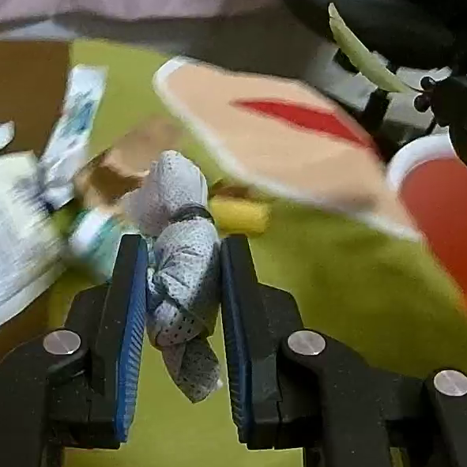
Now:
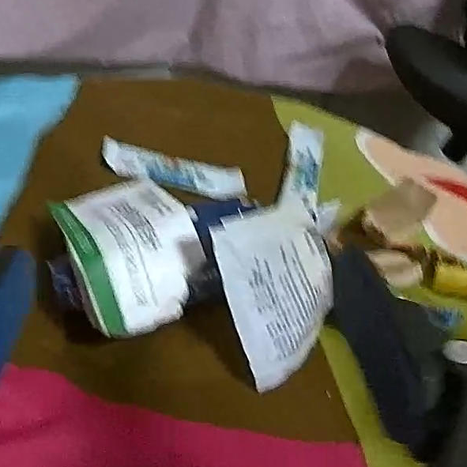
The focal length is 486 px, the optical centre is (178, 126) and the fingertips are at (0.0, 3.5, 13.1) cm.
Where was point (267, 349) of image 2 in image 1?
out of view
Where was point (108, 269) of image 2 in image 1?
out of view
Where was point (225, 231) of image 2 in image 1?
out of view
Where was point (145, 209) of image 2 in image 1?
out of view
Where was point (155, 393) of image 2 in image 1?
out of view
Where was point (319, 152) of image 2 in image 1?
[99, 94]
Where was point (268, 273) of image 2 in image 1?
out of view
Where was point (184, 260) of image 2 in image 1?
out of view
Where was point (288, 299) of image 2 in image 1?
out of view
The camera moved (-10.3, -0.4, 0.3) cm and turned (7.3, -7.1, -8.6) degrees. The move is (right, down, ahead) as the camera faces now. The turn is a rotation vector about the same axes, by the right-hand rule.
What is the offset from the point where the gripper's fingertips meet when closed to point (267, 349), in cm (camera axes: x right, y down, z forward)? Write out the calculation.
Match in image 1: out of view, so can't triangulate
Estimated depth ≈ 16.3 cm
Right of the camera ≈ 3.3 cm
Down from the camera ≈ 8.2 cm
Offset = (right, down, depth) - fingertips = (3.3, 8.2, 16.3) - (0.0, 3.5, 13.1) = (3.3, 4.7, 3.2) cm
Is that point where the fingertips would close? no
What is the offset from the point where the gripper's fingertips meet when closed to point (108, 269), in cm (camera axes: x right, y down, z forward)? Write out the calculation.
Match in image 1: out of view, so can't triangulate
Estimated depth ≈ 16.4 cm
Right of the camera ≈ -2.4 cm
Down from the camera ≈ 5.0 cm
Offset = (right, down, depth) - fingertips = (-2.4, 5.0, 16.4) - (0.0, 3.5, 13.1) = (-2.4, 1.5, 3.3) cm
Is that point where the fingertips would close? no
